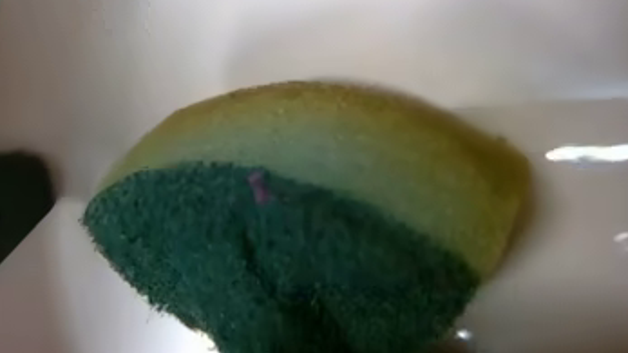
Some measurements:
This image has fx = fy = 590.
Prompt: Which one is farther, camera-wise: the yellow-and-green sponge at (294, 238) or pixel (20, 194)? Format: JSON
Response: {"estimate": "pixel (20, 194)"}

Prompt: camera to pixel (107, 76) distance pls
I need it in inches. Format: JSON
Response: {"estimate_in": 4.8}

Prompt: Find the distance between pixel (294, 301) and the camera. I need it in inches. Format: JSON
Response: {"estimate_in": 2.9}

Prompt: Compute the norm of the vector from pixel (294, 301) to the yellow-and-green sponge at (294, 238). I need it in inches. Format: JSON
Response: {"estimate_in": 0.3}

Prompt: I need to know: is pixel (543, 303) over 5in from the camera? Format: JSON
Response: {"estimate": false}

